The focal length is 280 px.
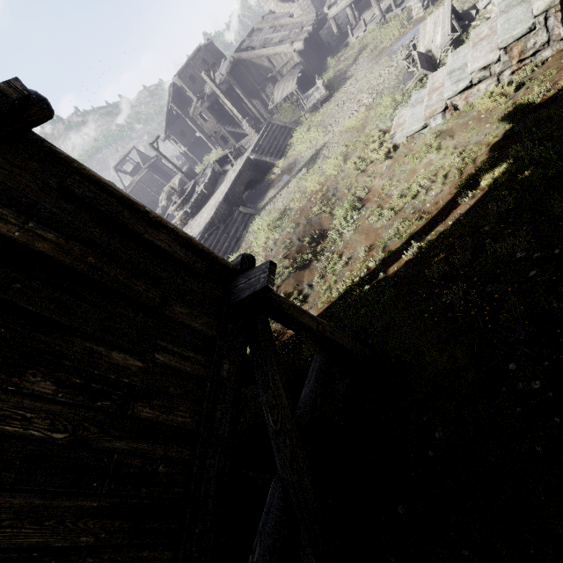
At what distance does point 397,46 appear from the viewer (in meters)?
15.6

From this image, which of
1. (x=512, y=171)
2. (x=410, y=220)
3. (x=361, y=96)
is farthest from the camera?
(x=361, y=96)

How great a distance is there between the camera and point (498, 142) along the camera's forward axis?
275 inches

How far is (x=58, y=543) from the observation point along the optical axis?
1.58m

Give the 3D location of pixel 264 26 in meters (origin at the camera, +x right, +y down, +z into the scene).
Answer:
(-1.57, -23.35, 25.81)

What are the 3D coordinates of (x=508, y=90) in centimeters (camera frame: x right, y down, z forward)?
(605, -509, 749)

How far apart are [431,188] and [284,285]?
5.55m

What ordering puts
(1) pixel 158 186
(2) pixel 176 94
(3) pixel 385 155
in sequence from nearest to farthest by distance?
(3) pixel 385 155 < (2) pixel 176 94 < (1) pixel 158 186

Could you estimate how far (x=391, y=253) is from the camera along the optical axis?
7926 millimetres

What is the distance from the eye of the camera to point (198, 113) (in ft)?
93.3

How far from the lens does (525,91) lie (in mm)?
7199

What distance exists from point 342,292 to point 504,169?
4795mm

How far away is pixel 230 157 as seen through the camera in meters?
19.4

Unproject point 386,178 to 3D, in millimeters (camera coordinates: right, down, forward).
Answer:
(3816, -3752, 10219)

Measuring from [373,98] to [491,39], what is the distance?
6.24 m

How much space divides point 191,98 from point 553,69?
38715mm

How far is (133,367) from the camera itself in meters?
2.34

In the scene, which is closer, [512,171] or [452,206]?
[512,171]

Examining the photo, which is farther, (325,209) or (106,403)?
(325,209)

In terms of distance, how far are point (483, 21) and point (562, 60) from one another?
5.10 meters

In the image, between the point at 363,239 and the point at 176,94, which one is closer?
the point at 363,239

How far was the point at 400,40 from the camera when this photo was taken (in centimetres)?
1575

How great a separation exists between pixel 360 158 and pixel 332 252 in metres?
4.36
